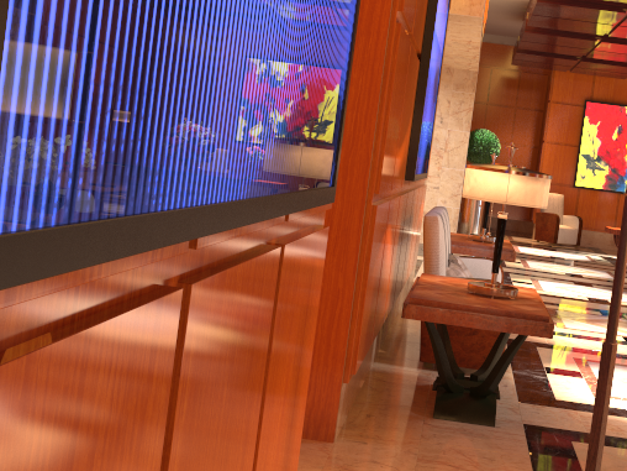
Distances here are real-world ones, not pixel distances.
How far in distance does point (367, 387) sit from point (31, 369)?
5.01 meters

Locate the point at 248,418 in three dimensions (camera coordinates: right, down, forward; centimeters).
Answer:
(-13, 37, 226)

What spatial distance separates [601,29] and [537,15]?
3.22 ft

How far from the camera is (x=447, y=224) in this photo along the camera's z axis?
7552 millimetres

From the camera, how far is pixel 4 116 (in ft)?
2.56

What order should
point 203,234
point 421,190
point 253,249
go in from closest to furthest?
point 203,234 → point 253,249 → point 421,190

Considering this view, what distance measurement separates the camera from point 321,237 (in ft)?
9.88

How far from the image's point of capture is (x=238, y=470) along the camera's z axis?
2.23 m

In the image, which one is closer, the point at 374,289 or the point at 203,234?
the point at 203,234

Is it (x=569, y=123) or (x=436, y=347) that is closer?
(x=436, y=347)

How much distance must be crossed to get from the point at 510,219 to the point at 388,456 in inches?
765

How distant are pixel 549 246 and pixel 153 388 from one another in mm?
18912

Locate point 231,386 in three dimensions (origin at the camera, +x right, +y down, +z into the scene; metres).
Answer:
(-0.15, 0.27, 2.02)

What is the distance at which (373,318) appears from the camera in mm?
5484

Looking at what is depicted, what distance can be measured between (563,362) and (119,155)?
680 cm

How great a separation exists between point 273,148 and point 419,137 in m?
4.75

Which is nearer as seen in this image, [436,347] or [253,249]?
[253,249]

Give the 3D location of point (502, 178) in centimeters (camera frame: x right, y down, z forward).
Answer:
(95, -29, 544)

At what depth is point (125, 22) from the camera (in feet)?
3.27

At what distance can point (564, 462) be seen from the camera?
487 cm

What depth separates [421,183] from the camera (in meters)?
9.53

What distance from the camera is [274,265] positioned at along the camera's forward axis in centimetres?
230

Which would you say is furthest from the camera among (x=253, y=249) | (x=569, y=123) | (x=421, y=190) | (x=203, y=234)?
(x=569, y=123)
